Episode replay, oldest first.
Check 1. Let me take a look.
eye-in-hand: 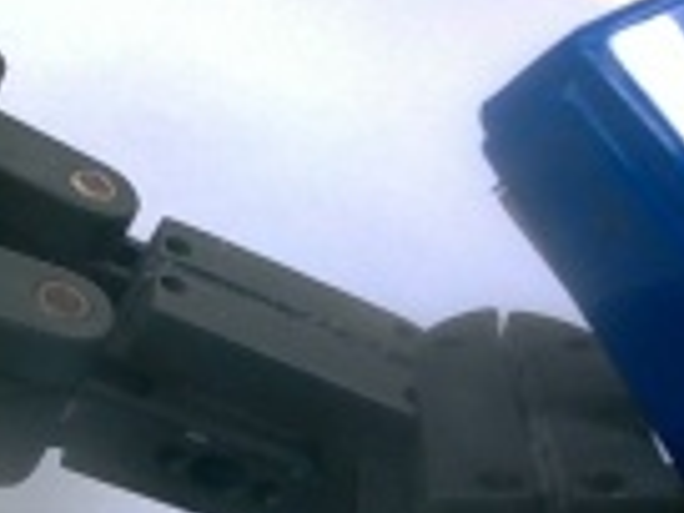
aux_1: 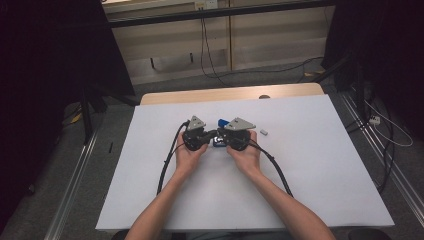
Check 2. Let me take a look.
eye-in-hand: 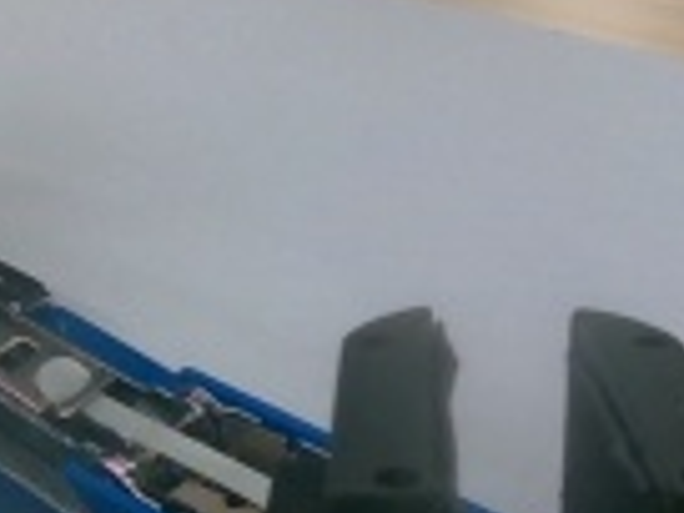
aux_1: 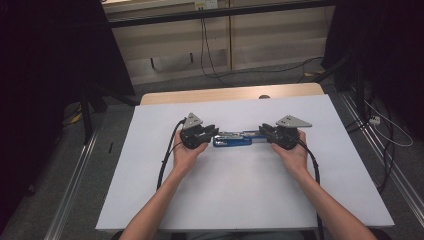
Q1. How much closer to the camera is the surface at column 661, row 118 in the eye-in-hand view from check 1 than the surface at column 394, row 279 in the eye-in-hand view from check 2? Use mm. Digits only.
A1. 159

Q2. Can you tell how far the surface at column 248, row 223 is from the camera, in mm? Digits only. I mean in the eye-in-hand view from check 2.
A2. 251

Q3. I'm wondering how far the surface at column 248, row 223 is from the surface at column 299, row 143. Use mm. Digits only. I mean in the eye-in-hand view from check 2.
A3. 36

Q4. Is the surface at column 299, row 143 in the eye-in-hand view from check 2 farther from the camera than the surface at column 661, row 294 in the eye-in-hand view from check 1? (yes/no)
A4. Yes

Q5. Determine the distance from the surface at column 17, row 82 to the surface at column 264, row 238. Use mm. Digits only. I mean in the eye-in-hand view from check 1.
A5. 90

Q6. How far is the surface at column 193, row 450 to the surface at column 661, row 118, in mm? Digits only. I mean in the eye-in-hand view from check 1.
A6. 57

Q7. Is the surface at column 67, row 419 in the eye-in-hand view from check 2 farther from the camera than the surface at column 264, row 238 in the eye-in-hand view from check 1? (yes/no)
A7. No

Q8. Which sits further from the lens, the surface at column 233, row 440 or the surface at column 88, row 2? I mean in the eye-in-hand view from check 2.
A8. surface at column 88, row 2

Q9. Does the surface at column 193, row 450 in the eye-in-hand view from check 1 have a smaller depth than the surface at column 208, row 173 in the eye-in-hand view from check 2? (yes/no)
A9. Yes

